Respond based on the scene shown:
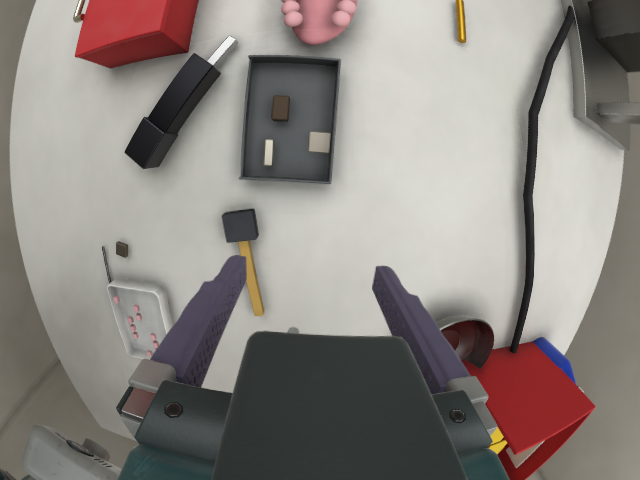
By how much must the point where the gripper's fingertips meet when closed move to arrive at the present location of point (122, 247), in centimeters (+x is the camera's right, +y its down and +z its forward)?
(-27.3, -1.0, 14.1)

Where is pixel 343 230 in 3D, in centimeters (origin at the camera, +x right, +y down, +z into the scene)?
(2.9, -1.2, 32.7)

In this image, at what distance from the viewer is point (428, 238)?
0.34 metres

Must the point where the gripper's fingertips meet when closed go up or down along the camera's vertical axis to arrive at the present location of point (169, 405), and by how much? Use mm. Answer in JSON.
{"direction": "down", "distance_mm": 17}

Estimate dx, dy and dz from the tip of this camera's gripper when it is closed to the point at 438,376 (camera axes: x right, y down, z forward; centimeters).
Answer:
(4.6, 2.5, -9.0)

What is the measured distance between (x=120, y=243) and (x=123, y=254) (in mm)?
16

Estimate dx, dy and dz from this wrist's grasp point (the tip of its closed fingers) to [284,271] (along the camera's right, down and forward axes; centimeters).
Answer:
(-3.9, 1.9, 17.2)

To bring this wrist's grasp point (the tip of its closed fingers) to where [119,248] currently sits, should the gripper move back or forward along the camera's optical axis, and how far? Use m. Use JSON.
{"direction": "forward", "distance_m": 0.141}

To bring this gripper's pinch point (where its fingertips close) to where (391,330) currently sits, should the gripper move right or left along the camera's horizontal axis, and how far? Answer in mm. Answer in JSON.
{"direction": "right", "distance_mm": 42}

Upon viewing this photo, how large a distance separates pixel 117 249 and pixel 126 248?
1.7 centimetres

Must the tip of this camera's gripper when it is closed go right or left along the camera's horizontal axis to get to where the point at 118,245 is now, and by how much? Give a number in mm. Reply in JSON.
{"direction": "left", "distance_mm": 280}

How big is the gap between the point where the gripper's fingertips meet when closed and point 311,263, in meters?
0.17

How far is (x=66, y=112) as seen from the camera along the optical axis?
246 millimetres

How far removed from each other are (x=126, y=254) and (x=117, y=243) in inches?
0.83

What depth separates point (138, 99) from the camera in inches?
10.18

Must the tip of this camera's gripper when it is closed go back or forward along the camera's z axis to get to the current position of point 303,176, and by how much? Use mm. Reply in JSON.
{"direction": "forward", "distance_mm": 129}

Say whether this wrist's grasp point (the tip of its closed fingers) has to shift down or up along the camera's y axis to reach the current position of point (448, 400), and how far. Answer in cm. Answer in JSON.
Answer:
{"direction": "down", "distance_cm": 2.1}

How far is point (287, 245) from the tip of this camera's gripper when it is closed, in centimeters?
16.6

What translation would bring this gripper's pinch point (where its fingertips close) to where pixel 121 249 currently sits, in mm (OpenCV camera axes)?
(-276, -7, 142)

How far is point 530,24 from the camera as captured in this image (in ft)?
0.78
